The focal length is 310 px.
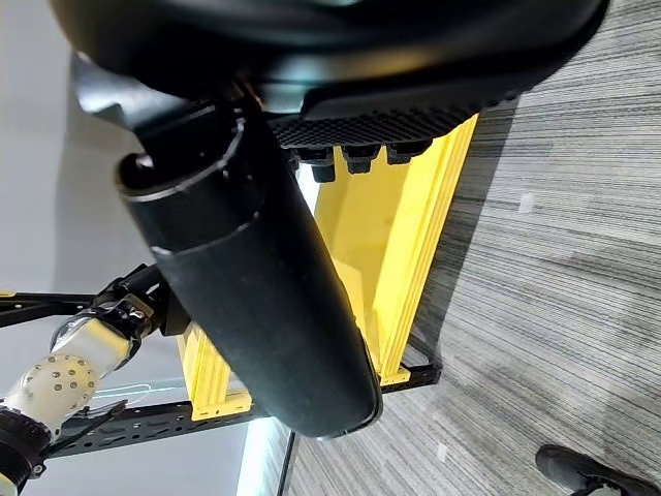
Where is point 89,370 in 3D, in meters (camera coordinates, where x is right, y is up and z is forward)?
(-0.251, -0.122, 0.324)

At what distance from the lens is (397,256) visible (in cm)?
66.5

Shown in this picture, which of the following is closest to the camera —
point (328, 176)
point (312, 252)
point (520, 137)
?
point (312, 252)

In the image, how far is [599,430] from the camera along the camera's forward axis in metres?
0.516

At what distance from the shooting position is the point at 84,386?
0.312 meters

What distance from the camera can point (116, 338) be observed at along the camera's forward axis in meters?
0.354

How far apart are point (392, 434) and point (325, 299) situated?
973 millimetres

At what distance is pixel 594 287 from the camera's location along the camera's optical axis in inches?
21.29

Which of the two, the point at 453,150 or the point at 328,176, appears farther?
the point at 453,150

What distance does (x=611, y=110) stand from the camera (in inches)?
21.19

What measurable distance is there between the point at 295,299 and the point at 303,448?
1.469 metres

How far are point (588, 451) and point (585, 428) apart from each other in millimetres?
37

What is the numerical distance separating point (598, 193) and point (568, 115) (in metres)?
0.166

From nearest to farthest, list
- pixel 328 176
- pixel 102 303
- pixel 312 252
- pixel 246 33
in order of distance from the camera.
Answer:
pixel 246 33 → pixel 312 252 → pixel 328 176 → pixel 102 303

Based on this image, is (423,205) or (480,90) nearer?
(480,90)

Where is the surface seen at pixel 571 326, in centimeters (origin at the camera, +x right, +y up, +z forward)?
(43.9, -13.0, 56.2)

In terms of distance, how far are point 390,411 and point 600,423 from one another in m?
0.502

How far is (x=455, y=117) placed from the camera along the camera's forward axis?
6.6 centimetres

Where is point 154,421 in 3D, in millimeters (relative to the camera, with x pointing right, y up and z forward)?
(-262, -250, 465)

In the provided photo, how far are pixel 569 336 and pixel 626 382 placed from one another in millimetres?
101

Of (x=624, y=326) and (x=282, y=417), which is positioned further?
(x=624, y=326)

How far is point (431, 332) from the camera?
2.635 feet

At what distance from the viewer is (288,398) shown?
7.6cm
